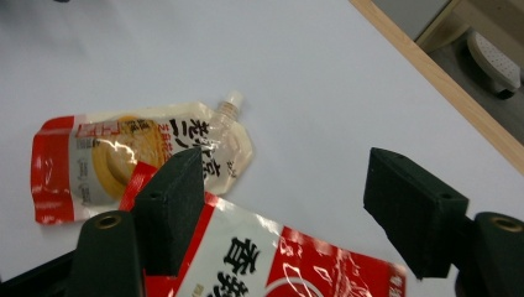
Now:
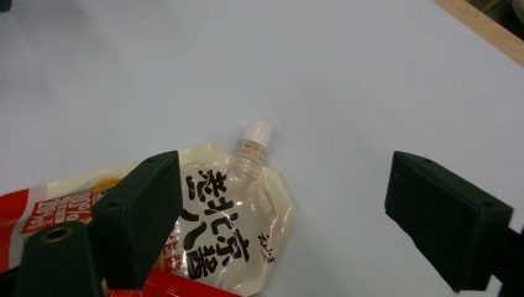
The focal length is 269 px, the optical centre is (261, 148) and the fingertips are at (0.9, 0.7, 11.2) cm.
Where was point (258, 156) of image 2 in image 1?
[232, 113]
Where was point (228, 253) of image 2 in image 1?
[206, 170]
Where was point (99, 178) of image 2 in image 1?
[121, 115]
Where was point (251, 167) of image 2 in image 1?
[226, 120]
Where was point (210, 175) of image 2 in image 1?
[198, 123]
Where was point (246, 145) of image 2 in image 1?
[224, 105]
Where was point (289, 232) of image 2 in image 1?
[249, 163]
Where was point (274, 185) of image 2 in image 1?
[241, 134]
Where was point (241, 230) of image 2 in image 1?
[215, 159]
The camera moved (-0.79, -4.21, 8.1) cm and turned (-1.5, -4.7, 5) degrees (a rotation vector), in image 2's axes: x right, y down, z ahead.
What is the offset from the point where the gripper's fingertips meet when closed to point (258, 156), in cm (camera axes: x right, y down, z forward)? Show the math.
In image 1: (232, 113)
Lens distortion: small
Without the rotation = (232, 113) rotated by (1.5, 4.7, -5) degrees = (251, 108)
Parallax in y = 108 - 156 = -48 px
Pixels from centre = 108 - 148 = -40 px
Depth = (focal length * move down - pixels from centre * move ahead) / parallax = (269 * (-4.21) - (-40) * 8.1) / (-48) = (-1132.49 - (-324)) / (-48) = -808.49 / (-48) = 16.8 cm
Right of the camera = (x - centre x) * depth / focal length = (258 - 261) * 16.8 / 269 = -0.2 cm
Down from the camera = (y - centre y) * depth / focal length = (156 - 148) * 16.8 / 269 = 0.5 cm
From the fingertips = (right, down, depth) - fingertips = (-0.2, 0.5, 16.8) - (0.9, 0.7, 11.2) = (-1.1, -0.2, 5.6) cm
Between the fingers? no
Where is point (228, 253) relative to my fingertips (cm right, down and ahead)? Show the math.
In image 1: (206, 170)
Lens distortion: small
Without the rotation = (206, 170) rotated by (1.5, 4.7, -5) degrees = (230, 166)
Parallax in y = 166 - 253 = -87 px
Pixels from centre = 166 - 148 = 18 px
Depth = (focal length * move down - pixels from centre * move ahead) / parallax = (269 * (-4.21) - 18 * 8.1) / (-87) = (-1132.49 - 145.8) / (-87) = -1278.29 / (-87) = 14.7 cm
Right of the camera = (x - centre x) * depth / focal length = (228 - 261) * 14.7 / 269 = -1.8 cm
Down from the camera = (y - centre y) * depth / focal length = (253 - 148) * 14.7 / 269 = 5.7 cm
From the fingertips = (right, down, depth) - fingertips = (-1.8, 5.7, 14.7) - (0.9, 0.7, 11.2) = (-2.7, 5.0, 3.5) cm
Between the fingers? no
